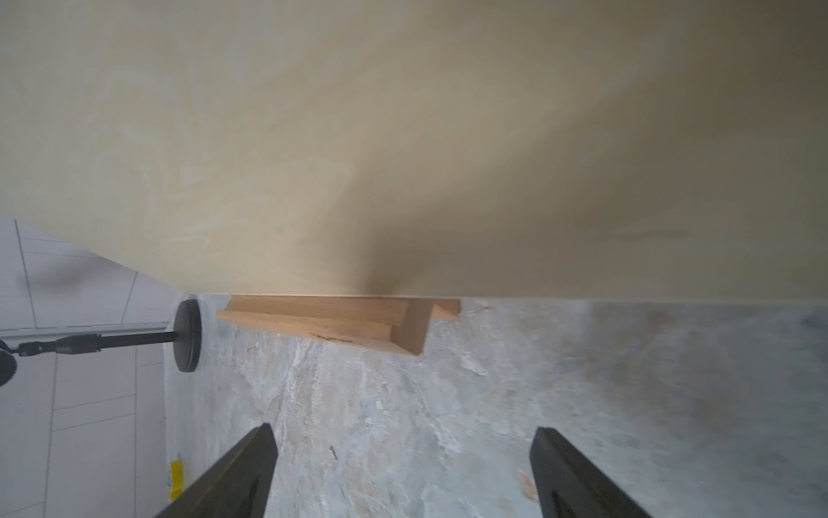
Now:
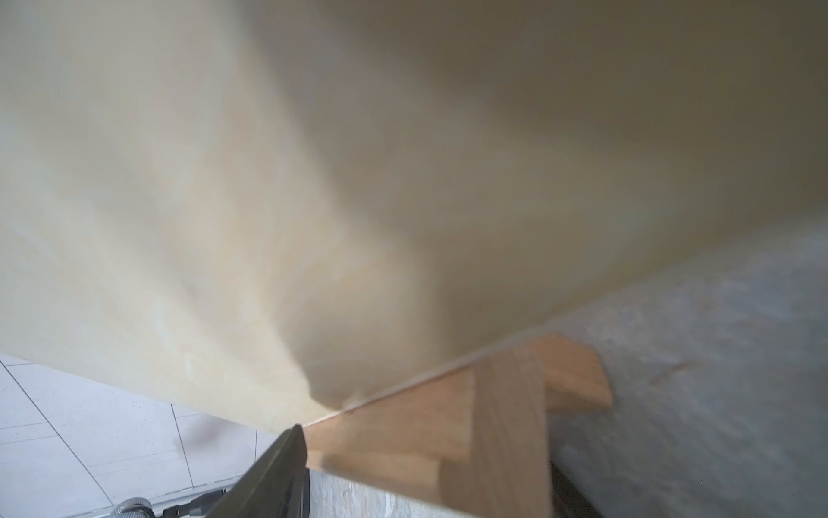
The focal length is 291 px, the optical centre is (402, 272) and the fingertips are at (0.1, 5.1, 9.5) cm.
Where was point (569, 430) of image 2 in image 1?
[433, 326]
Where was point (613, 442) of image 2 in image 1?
[451, 334]
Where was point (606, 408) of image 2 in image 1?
[453, 319]
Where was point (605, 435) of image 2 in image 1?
[448, 331]
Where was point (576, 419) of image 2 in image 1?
[439, 322]
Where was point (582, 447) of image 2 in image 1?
[436, 335]
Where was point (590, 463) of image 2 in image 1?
[437, 342]
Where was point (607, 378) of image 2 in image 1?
[459, 306]
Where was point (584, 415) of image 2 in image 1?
[443, 320]
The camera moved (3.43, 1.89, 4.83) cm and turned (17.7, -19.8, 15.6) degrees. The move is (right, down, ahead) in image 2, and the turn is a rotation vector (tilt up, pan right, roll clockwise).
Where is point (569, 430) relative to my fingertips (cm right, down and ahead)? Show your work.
In image 1: (433, 326)
Lens distortion: small, but non-square pixels can throw off triangulation
Depth ≈ 8.6 cm
Right of the camera ≈ 5.0 cm
Down from the camera ≈ 4.4 cm
Offset = (right, down, depth) - fingertips = (5.0, 4.4, 8.6) - (0.1, 5.1, 9.5) = (4.9, -0.7, -0.9) cm
Would closing now pinch that exact spot? maybe
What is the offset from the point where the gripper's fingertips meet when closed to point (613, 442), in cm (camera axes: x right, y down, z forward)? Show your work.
In image 1: (451, 334)
Lens distortion: small
With the camera's turn undone = (451, 334) rotated by (-17.7, 19.8, -15.6) degrees = (615, 419)
Disparity in y = 419 - 442 = -23 px
Pixels from centre = 419 - 272 = 147 px
Depth = (focal length · move down - pixels from centre · move ahead) / disparity = (291 · 1.89 - 147 · 4.83) / (-23) = (549.99 - 710.01) / (-23) = -160.02 / (-23) = 7.0 cm
Right of the camera ≈ 5.1 cm
Down from the camera ≈ 3.8 cm
Offset = (right, down, depth) - fingertips = (5.1, 3.8, 7.0) - (0.1, 5.1, 9.5) = (5.0, -1.3, -2.5) cm
Would closing now pinch that exact spot? no
